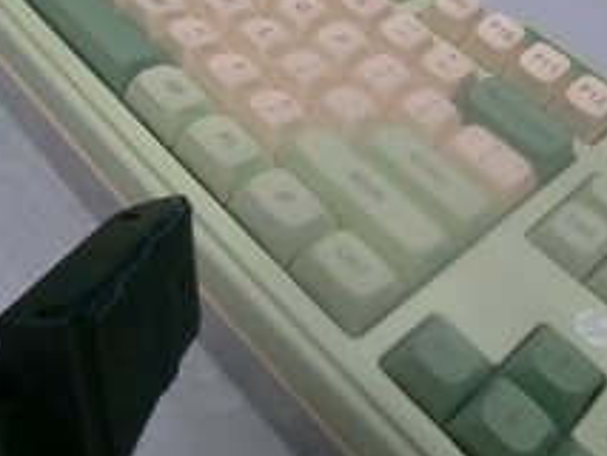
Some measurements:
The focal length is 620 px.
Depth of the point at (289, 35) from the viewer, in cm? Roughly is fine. 19cm
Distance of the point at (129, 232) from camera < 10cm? yes
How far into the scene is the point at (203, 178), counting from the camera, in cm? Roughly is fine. 16cm
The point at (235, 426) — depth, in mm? 145mm
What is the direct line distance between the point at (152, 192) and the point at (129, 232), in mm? 75mm
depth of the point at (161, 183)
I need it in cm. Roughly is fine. 16cm
